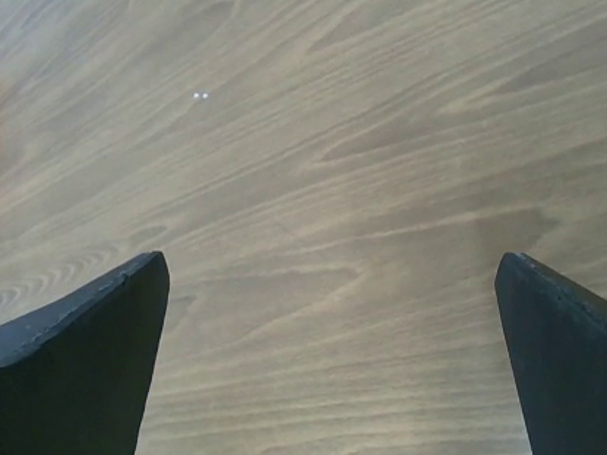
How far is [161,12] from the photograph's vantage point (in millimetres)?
449

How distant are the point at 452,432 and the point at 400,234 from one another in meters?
0.10

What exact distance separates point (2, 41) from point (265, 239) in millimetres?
465

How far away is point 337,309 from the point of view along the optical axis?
11.89 inches

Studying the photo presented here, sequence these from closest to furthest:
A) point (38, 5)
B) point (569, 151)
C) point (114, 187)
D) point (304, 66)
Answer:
1. point (569, 151)
2. point (304, 66)
3. point (114, 187)
4. point (38, 5)

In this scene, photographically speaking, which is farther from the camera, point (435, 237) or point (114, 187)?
point (114, 187)

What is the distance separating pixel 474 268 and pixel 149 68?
0.31 meters

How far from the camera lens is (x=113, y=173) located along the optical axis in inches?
17.99

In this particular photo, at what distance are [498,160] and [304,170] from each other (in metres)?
0.12

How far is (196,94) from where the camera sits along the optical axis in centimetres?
40.6

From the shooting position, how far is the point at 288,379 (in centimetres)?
31.5

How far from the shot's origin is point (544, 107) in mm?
248

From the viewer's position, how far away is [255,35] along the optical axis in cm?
37.7

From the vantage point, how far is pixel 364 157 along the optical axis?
0.31m

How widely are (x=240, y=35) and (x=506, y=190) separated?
0.22 meters

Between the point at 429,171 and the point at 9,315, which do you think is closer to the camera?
the point at 429,171

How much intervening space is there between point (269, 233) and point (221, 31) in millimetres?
155

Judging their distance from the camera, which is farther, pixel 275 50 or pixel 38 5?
pixel 38 5

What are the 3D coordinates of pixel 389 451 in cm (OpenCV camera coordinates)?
(4.3, 10.8, 26.8)

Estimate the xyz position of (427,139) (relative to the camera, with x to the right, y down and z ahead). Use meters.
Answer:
(0.064, -0.046, 0.284)

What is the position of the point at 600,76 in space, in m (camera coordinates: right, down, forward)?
(0.127, -0.065, 0.235)

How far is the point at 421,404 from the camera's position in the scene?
10.30 inches

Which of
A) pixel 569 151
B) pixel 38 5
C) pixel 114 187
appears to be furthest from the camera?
pixel 38 5
